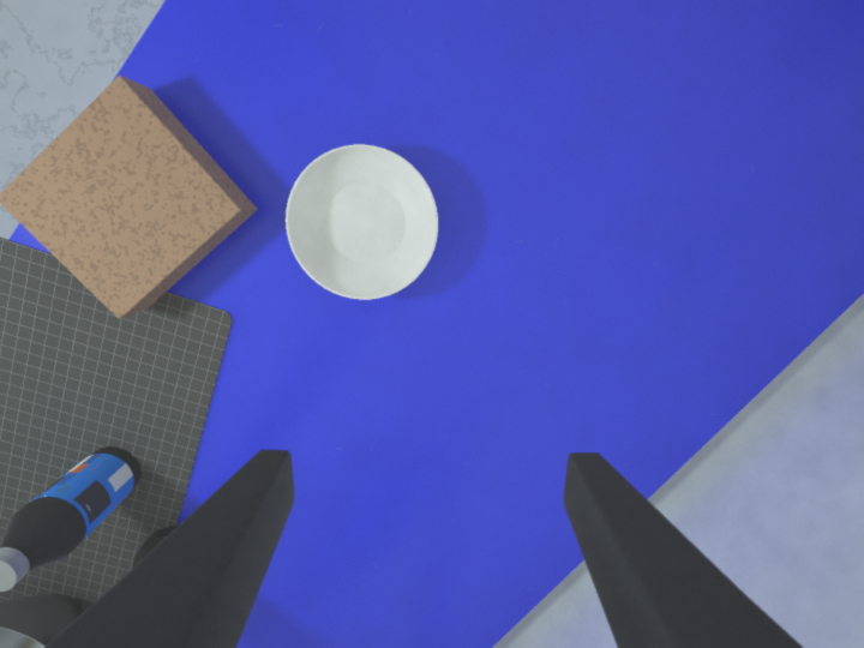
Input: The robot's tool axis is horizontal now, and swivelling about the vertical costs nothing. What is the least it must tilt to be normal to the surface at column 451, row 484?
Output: ~90°
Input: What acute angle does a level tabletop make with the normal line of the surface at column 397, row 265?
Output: ~51°
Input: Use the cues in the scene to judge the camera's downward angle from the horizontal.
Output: ~76°
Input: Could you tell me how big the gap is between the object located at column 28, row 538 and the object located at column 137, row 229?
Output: ~15.9 centimetres
